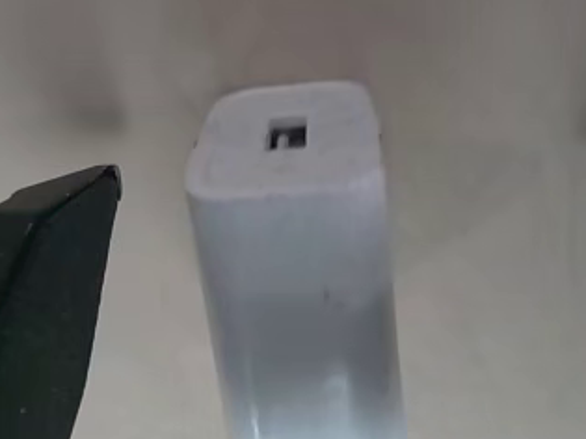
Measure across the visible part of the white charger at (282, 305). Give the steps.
True size: about 2.5 cm
Endpoints: (208, 316), (393, 289)
Size in pixels = sqrt((393 - 208)^2 + (316 - 289)^2) = 187 px
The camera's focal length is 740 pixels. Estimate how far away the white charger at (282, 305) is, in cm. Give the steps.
Distance = focal length * true size / size in pixels = 740 * 2.5 / 187 = 9.9 cm
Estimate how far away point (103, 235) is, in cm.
9.6
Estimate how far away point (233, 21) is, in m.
0.109
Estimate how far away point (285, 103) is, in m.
0.110
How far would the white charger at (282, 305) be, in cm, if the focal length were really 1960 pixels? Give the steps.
Distance = focal length * true size / size in pixels = 1960 * 2.5 / 187 = 26.2 cm
